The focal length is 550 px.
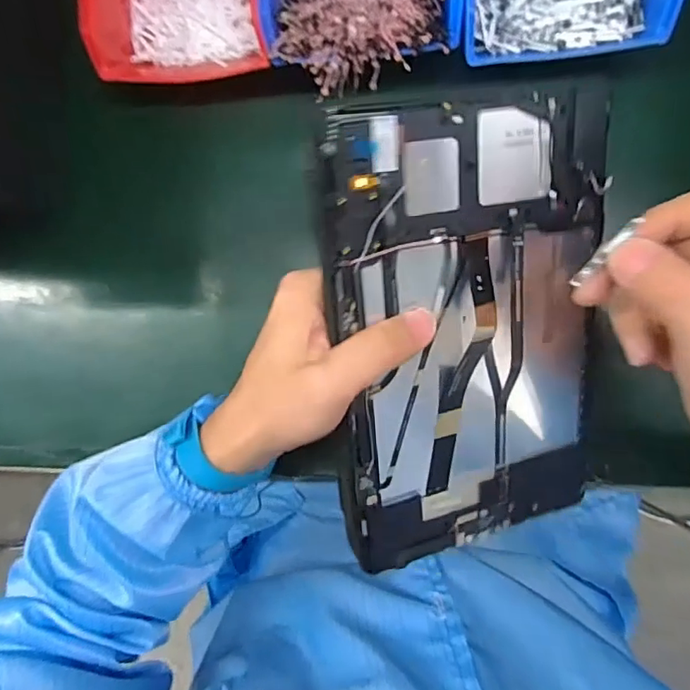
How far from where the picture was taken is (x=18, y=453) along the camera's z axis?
41.4 centimetres

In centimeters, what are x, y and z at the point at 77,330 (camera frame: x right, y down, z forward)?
(-19.7, -1.1, 40.5)

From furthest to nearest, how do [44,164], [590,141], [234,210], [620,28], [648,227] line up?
[234,210]
[44,164]
[620,28]
[590,141]
[648,227]

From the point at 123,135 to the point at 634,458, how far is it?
440 mm

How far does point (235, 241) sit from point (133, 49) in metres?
0.17

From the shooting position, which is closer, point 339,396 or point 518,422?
point 339,396

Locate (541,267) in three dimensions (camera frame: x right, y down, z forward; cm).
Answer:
(10.2, -4.0, 28.6)

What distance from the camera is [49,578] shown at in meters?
0.32

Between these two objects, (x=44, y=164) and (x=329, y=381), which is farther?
(x=44, y=164)

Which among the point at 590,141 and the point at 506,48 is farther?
the point at 506,48

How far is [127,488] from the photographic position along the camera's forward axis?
29.7 cm

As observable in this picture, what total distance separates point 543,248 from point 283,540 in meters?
0.37

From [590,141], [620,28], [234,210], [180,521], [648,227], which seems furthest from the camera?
[234,210]

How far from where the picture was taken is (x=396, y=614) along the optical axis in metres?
0.35

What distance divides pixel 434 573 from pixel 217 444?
0.644 ft

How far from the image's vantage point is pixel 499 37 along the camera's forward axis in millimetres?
362

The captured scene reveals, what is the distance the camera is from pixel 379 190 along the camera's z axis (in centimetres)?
23.9

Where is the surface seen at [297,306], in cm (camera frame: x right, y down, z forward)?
(-2.3, -1.9, 26.9)

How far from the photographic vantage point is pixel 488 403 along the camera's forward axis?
30.2 centimetres

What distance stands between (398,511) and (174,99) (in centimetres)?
35.2

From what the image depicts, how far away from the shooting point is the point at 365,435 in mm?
277

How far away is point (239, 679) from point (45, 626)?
0.385ft

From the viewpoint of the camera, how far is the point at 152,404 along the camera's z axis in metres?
0.41
